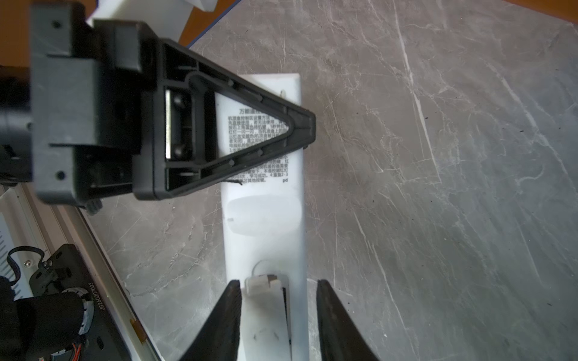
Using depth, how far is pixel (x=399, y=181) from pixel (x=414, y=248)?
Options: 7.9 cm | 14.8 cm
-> 7.9 cm
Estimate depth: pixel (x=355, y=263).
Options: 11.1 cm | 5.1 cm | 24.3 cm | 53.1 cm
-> 24.3 cm
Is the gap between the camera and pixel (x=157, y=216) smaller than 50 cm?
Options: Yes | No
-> Yes
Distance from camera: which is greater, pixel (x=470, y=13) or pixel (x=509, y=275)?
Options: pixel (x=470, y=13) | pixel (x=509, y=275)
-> pixel (x=470, y=13)
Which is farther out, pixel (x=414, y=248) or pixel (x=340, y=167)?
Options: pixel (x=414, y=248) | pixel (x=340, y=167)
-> pixel (x=340, y=167)
